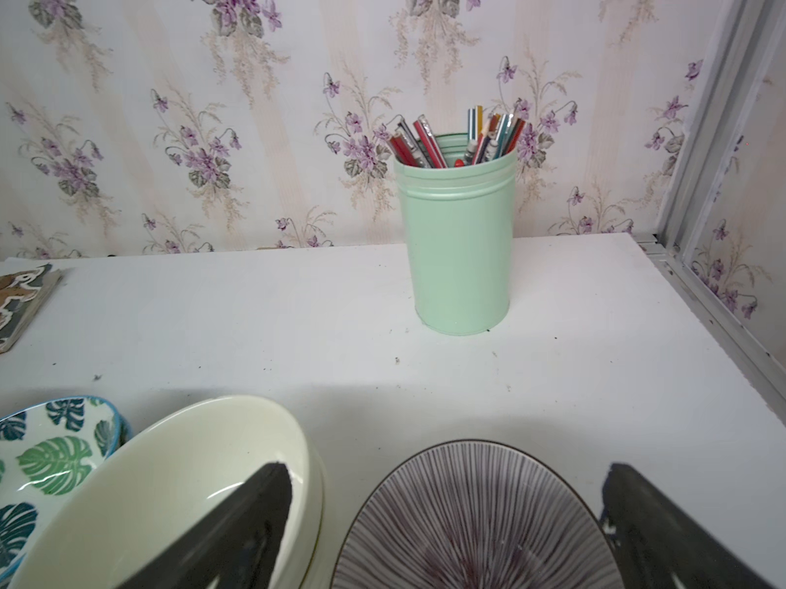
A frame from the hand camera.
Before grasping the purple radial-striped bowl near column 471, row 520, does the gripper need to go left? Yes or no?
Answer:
no
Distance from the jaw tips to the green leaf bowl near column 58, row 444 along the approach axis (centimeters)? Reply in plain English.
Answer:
The forward offset of the green leaf bowl near column 58, row 444 from the gripper's fingertips along the gripper's axis is 9 centimeters.
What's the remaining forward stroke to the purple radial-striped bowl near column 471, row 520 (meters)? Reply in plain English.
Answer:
In the pointing direction, the distance still to close between the jaws and the purple radial-striped bowl near column 471, row 520 is 0.04 meters.
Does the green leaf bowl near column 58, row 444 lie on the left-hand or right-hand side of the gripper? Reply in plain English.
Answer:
In this image, the green leaf bowl near column 58, row 444 sits on the gripper's left.
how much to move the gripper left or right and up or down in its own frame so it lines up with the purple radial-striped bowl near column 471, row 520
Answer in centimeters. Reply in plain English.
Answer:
The in-plane displacement from the gripper axis to the purple radial-striped bowl near column 471, row 520 amounts to 2 centimeters right and 9 centimeters down.
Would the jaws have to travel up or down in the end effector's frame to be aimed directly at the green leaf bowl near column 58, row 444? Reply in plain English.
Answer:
In the gripper's own frame, pointing straight at the green leaf bowl near column 58, row 444 requires the gripper to move down.
